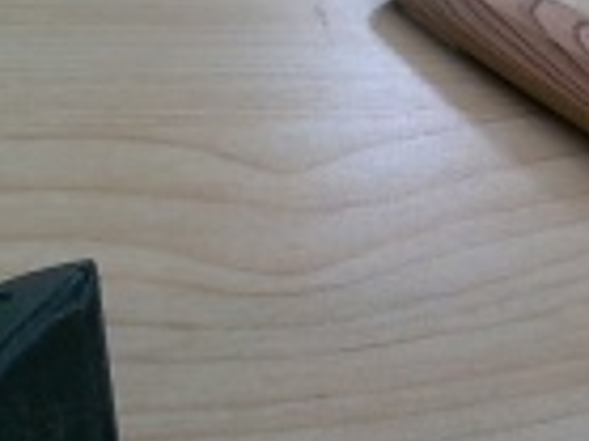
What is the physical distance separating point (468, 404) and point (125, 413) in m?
0.050

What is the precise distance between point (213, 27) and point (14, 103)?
1.77 inches

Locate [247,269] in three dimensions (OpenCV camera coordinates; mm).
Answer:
(-7, 8, 155)

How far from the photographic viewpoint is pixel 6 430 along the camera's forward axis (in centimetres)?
7.8

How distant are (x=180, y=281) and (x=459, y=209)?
0.169 ft

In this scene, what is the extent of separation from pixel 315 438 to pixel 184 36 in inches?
3.96

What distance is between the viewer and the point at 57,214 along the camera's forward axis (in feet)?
0.533

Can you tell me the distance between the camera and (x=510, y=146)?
17.9 centimetres

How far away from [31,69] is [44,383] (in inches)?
4.66

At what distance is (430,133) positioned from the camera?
181 mm

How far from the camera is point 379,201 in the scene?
16.7 cm

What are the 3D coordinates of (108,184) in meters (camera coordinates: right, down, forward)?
(-0.032, -0.006, 0.168)

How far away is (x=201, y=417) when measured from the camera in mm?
134

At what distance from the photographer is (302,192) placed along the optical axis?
16.8 centimetres

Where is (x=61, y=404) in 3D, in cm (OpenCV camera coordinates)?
(-2.1, 1.7, 8.7)

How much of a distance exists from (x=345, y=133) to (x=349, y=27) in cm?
3.6

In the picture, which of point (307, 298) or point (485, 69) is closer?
point (307, 298)

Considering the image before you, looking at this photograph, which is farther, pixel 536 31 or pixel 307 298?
pixel 536 31

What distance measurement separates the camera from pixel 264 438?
13.2cm

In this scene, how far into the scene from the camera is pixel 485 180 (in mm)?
172
